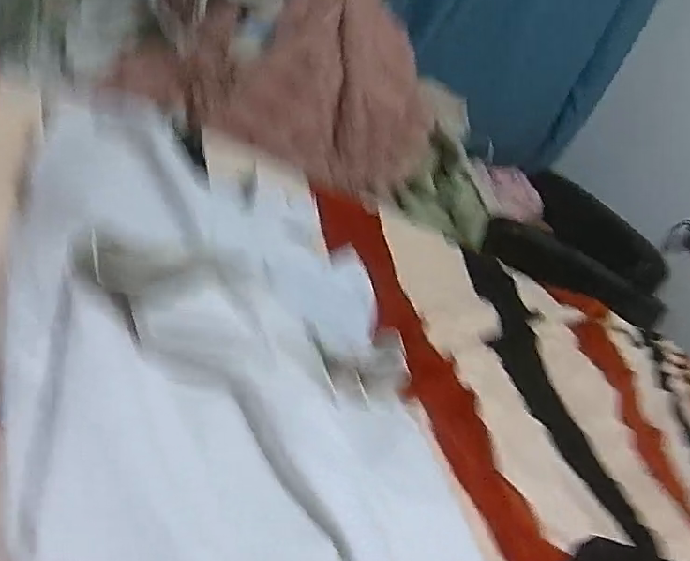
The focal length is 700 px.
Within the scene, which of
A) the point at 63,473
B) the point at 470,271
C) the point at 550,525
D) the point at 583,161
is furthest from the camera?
the point at 583,161

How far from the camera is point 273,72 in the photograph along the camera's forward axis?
1186 millimetres

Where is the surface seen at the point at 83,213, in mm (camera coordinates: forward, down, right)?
(419, -47, -160)

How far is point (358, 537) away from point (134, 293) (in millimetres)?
164

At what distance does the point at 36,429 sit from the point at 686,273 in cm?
191.8

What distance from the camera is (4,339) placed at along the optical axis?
29.2 cm

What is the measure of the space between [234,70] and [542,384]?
0.834 metres

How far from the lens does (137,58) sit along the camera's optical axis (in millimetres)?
1193

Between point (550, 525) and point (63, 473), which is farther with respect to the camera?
point (550, 525)

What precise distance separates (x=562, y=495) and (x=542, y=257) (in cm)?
97.7

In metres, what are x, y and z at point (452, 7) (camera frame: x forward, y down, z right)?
(1.806, -0.758, 0.312)

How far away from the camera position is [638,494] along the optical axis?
0.599 m

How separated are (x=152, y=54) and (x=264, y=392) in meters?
1.025

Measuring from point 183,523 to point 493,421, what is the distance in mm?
341

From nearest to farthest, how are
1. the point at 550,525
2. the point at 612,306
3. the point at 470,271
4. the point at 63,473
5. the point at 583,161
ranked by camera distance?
the point at 63,473, the point at 550,525, the point at 470,271, the point at 612,306, the point at 583,161

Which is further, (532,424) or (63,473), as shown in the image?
(532,424)

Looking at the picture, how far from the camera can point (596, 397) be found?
2.372 ft

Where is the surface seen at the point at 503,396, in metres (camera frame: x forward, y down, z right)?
(0.593, 0.095, 0.139)

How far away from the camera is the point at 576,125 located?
2.138 meters

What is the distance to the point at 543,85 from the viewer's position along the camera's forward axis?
2.037m

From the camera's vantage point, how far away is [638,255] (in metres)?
1.824

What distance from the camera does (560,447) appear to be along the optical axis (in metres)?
0.584

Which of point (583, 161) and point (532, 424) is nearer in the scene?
point (532, 424)
